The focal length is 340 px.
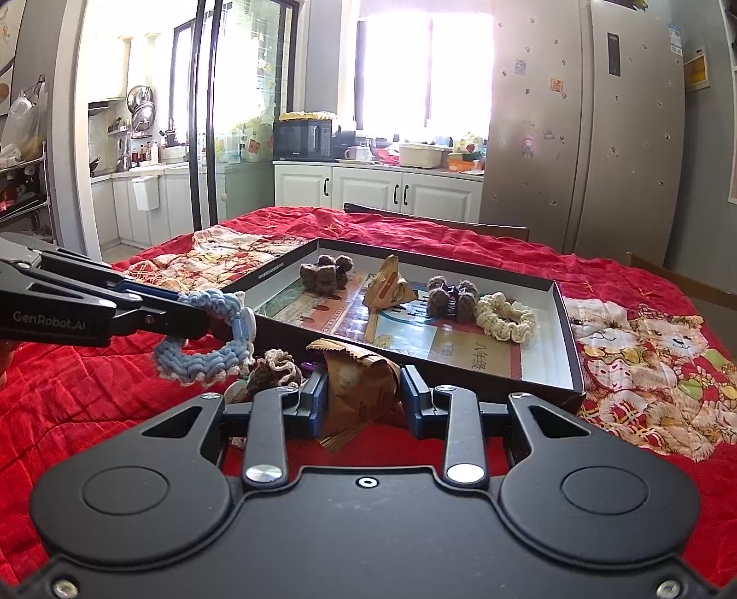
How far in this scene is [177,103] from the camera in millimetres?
2906

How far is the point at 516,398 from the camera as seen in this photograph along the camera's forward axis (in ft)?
0.285

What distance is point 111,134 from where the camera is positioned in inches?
111.21

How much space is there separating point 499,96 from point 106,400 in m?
1.508

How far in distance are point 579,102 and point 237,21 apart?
214.7 cm

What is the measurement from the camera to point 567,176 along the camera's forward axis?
3.865 ft

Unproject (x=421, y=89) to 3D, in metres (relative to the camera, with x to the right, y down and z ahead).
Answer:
(0.378, -1.354, 2.018)

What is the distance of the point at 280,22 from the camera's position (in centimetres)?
189.9

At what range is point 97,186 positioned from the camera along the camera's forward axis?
2638 mm

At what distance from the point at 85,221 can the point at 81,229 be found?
1.60 inches

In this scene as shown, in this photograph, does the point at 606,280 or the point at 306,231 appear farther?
the point at 306,231

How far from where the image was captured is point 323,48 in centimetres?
205.1

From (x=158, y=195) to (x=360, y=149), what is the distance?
181.6 centimetres

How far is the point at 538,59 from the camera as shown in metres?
1.033

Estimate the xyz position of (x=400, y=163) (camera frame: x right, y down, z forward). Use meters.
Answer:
(0.205, -0.735, 1.900)

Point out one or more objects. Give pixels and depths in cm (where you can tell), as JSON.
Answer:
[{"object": "blue knitted scrunchie", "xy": [203, 341]}, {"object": "brown paper packet", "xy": [359, 391], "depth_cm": 12.5}, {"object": "folded paper triangle", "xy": [389, 287], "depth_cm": 34.8}, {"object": "black tray", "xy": [569, 368], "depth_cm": 23.6}, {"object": "cream scrunchie", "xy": [504, 317]}]

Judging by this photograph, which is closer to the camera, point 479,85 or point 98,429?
point 98,429

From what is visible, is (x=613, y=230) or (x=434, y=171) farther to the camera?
(x=434, y=171)
